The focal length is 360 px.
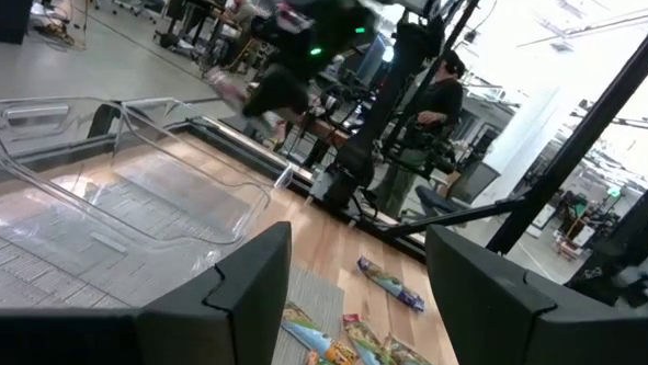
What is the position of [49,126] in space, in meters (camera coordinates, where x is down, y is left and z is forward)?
(-0.067, 0.327, 0.428)

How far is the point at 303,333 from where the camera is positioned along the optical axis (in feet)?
1.300

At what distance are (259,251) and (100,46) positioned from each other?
14.114ft

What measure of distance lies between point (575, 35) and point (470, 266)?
4683 mm

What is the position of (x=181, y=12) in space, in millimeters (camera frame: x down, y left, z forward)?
(-2147, 1797, 4491)

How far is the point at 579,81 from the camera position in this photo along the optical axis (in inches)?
143.77

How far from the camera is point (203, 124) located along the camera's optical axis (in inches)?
31.56

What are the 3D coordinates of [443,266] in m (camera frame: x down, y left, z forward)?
(0.022, -0.031, 0.092)

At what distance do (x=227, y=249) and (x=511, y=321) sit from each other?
0.443 m

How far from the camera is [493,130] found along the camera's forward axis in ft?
14.117

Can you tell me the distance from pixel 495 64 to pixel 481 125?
2.429 ft

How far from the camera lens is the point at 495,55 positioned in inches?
164.04

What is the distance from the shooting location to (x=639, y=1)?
10.051 ft

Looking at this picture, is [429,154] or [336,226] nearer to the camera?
[336,226]

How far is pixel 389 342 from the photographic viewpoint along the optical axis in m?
0.471

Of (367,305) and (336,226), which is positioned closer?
(367,305)

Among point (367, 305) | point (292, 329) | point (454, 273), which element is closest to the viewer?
point (454, 273)

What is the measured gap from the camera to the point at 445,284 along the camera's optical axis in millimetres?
91

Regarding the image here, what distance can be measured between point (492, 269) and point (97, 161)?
552 millimetres

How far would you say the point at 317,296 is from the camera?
18.98 inches

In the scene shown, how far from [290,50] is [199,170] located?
29.8 cm

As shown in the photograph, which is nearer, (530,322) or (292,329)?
(530,322)

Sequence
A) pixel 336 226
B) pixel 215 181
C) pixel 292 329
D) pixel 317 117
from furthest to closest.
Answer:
pixel 317 117, pixel 336 226, pixel 215 181, pixel 292 329
